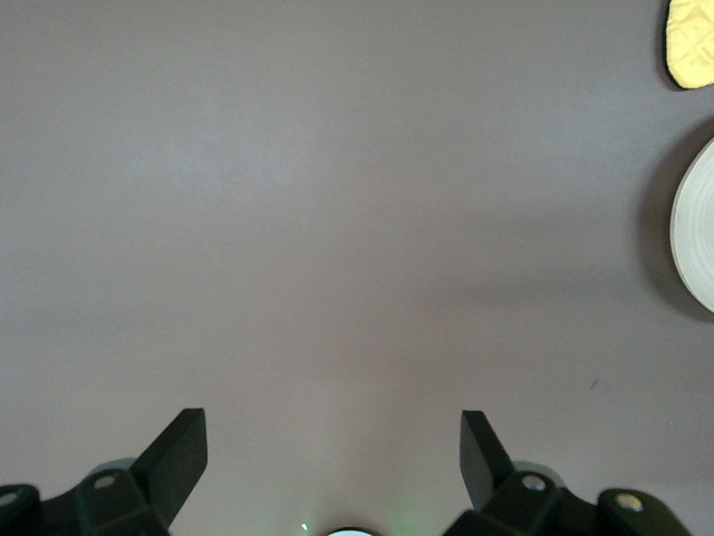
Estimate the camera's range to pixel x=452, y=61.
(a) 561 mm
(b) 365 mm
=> a
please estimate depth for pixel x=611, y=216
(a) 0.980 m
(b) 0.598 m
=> b
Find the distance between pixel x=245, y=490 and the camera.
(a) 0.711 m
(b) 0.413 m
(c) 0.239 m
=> a
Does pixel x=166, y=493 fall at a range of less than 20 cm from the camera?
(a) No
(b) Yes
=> b
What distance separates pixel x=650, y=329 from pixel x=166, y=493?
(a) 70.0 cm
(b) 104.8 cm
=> a
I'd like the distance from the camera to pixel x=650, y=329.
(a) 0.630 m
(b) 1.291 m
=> a
